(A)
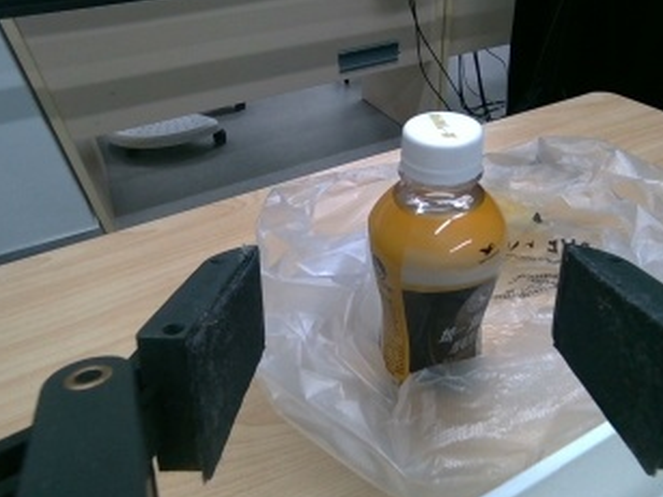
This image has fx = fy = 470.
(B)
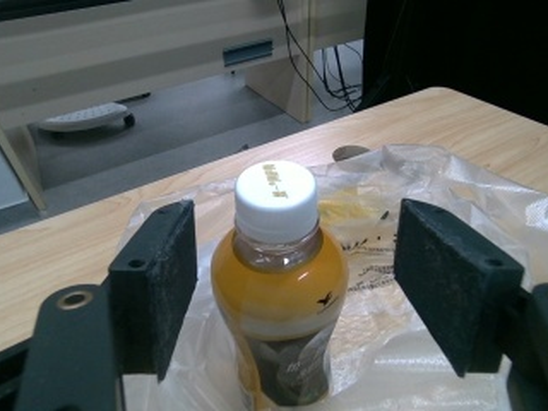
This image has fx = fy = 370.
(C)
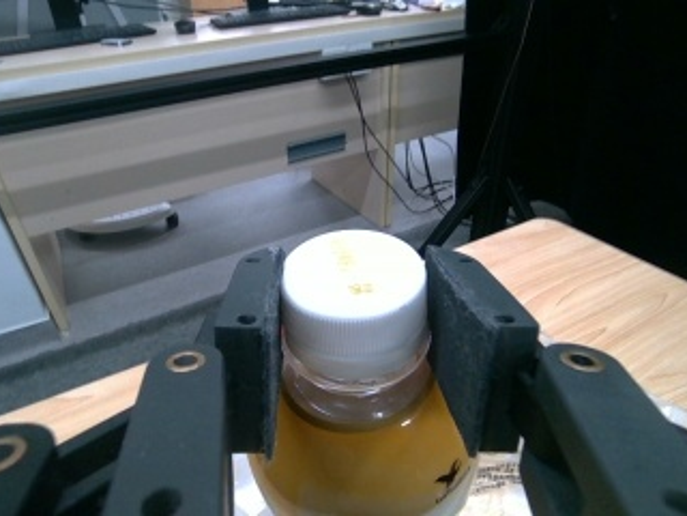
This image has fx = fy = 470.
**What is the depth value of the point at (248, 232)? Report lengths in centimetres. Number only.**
179.2

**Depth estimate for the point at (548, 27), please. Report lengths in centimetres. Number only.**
128.3

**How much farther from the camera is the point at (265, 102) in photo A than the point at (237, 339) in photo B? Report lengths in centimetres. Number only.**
202.6

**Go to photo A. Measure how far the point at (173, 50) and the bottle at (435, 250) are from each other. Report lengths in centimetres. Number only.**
125.8

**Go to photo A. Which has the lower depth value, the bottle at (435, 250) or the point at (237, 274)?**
point at (237, 274)

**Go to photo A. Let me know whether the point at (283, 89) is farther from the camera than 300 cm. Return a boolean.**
False

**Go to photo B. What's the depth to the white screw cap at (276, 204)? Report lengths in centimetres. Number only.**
12.4

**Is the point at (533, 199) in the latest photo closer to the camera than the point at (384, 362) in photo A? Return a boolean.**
False

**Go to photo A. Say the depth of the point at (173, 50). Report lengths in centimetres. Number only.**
123.0

